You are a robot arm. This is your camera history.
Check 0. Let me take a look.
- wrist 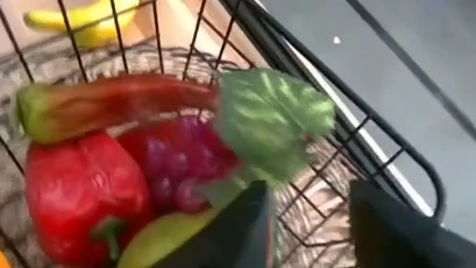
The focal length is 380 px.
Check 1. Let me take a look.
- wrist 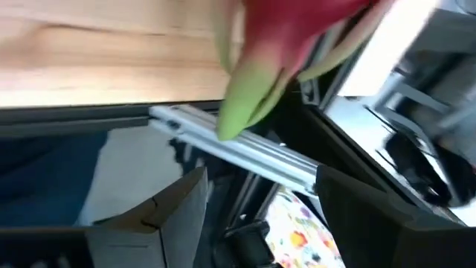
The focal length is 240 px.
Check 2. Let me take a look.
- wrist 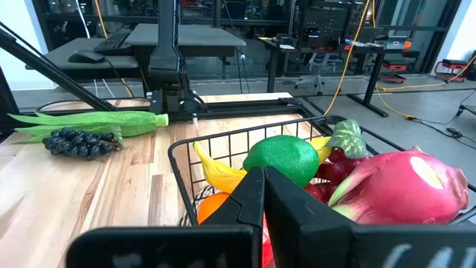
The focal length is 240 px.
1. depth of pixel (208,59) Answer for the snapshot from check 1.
About 18.2 centimetres from the camera.
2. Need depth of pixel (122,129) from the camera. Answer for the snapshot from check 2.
It's roughly 51.7 centimetres from the lens.
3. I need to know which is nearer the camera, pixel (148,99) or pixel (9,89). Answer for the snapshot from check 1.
Pixel (9,89), it seems.
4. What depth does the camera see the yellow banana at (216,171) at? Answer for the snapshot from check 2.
I'd estimate 30.1 centimetres.
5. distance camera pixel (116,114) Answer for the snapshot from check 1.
Close to 17.0 centimetres.
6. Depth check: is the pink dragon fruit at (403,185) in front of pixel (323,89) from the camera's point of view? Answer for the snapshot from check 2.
Yep
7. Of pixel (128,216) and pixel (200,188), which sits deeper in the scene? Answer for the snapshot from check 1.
Pixel (200,188) is deeper.
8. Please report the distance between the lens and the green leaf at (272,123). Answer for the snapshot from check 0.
About 13.7 centimetres from the camera.
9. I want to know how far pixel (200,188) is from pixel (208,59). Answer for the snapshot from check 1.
It comes to 12.0 centimetres.
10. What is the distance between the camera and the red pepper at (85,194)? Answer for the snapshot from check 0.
20.5 centimetres from the camera.
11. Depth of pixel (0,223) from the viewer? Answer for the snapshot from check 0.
About 25.0 centimetres from the camera.
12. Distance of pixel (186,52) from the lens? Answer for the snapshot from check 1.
It's about 17.0 centimetres away.
